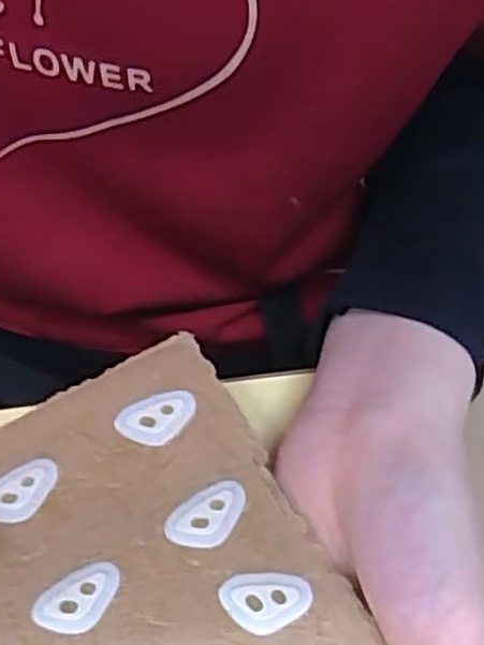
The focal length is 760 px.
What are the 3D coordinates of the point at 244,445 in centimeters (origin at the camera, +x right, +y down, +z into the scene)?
(0.1, 3.9, 24.1)

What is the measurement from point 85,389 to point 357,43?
0.142m

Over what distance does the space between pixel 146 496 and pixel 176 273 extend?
13.2cm

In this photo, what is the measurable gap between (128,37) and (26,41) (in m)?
0.036

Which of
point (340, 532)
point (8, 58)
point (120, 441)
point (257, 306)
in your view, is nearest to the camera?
point (340, 532)

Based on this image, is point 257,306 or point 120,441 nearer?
point 120,441

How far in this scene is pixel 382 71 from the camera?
10.12 inches

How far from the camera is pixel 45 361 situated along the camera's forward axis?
44.1cm

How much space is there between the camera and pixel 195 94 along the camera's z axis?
26.7 centimetres

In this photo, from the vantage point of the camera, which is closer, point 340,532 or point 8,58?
point 340,532

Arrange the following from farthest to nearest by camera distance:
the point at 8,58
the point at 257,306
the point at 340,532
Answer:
the point at 257,306
the point at 8,58
the point at 340,532

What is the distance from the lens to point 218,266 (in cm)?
34.3

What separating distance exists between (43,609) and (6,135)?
17.0 cm

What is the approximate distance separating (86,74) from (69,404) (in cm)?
11.1

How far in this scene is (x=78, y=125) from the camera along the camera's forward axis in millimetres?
285

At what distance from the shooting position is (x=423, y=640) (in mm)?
188

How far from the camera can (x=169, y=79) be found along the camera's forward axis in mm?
263

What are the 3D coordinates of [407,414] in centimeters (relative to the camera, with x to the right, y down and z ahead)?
(4.9, 2.7, 22.0)

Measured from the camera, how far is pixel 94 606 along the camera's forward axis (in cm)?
21.9

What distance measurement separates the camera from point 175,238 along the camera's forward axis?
1.081 feet

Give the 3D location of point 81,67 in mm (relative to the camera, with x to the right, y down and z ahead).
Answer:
(-53, -84, 265)

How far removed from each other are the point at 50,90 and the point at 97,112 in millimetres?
16

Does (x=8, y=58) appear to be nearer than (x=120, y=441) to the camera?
No
